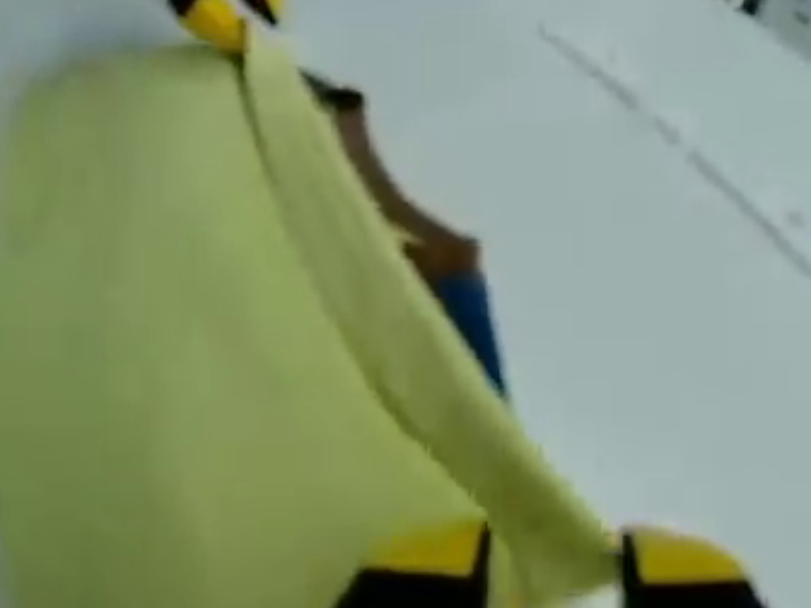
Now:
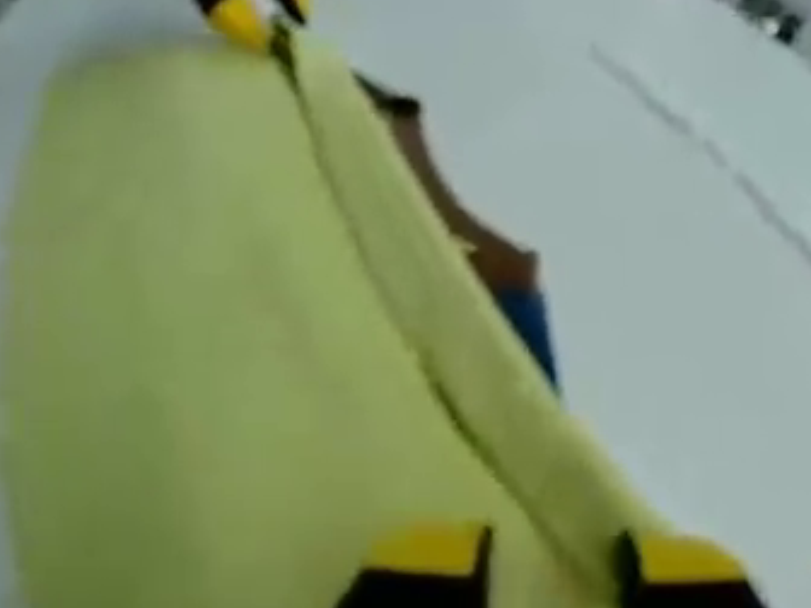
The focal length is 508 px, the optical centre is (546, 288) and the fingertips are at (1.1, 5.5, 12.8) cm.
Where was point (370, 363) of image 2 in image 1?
[318, 365]
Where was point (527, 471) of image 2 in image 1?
[471, 468]
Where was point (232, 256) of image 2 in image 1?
[190, 264]
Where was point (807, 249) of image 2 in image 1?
[766, 223]
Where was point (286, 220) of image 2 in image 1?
[237, 222]
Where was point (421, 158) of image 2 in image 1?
[362, 150]
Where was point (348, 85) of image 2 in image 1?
[293, 83]
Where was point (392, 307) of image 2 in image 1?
[332, 306]
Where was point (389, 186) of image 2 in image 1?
[329, 183]
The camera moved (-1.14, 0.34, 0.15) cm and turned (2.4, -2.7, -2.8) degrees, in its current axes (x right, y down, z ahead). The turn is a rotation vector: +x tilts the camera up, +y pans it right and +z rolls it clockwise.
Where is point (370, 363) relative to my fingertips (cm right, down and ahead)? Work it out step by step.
In image 1: (318, 365)
Lens distortion: too large to triangulate
Estimated depth ~ 14.5 cm
Right of the camera ~ -5.3 cm
Down from the camera ~ 2.3 cm
Offset = (right, down, depth) - fingertips = (-5.3, 2.3, 14.5) - (1.1, 5.5, 12.8) = (-6.4, -3.2, 1.7) cm
Between the fingers? no
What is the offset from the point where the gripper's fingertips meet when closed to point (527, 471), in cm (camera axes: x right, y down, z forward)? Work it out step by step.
In image 1: (471, 468)
Lens distortion: too large to triangulate
Estimated depth ~ 13.4 cm
Right of the camera ~ -0.5 cm
Down from the camera ~ 5.1 cm
Offset = (right, down, depth) - fingertips = (-0.5, 5.1, 13.4) - (1.1, 5.5, 12.8) = (-1.6, -0.4, 0.6) cm
Between the fingers? maybe
